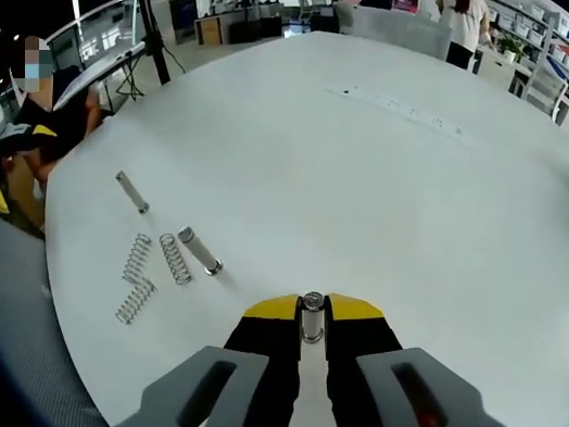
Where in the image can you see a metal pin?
(312,322)

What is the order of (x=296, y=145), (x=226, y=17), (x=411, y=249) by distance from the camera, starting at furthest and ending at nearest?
(x=226, y=17) → (x=296, y=145) → (x=411, y=249)

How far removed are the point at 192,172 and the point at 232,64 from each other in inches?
18.34

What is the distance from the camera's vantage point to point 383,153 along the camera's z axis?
0.871 feet

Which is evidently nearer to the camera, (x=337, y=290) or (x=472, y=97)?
(x=337, y=290)

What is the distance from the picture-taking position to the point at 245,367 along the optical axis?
56 millimetres

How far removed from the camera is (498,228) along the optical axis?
17.9 cm

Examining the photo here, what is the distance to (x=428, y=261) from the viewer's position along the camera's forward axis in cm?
17.5

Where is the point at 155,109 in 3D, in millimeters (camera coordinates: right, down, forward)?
(-298, -227, 425)

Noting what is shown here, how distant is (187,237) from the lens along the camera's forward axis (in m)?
0.147

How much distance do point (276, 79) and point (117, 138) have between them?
0.366m

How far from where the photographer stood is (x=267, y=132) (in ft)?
1.021

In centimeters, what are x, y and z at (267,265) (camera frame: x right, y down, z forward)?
(-1.5, 4.4, 19.2)

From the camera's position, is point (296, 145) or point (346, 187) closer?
point (346, 187)

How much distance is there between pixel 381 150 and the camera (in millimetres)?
269

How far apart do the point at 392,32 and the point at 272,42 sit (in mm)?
521

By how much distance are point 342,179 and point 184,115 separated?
32.3cm

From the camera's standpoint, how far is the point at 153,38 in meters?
0.452
